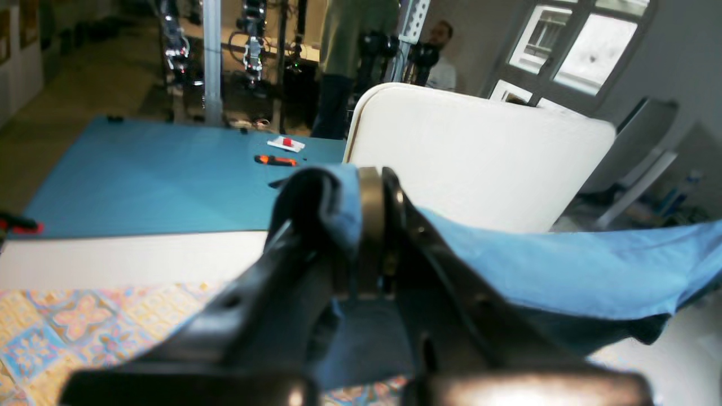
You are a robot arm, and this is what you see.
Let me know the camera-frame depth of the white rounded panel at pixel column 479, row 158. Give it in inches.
Close to 27 in.
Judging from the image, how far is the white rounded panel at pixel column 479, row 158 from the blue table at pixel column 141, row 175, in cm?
Approximately 95 cm.
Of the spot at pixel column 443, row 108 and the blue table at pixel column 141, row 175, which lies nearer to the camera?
Going with the spot at pixel column 443, row 108.
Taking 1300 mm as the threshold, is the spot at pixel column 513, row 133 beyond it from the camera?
No
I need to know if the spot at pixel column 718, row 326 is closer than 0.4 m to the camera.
No
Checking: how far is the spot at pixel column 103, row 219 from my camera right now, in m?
Somewhere near 0.74 m.
